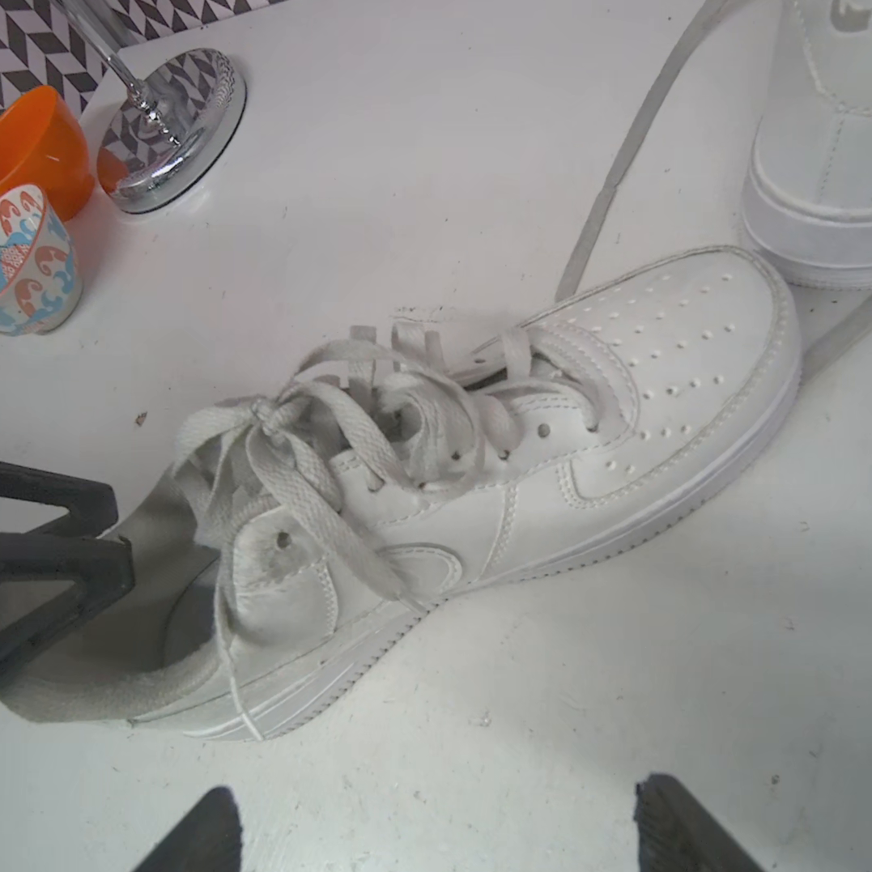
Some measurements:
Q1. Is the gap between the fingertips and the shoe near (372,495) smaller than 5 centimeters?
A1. Nope.

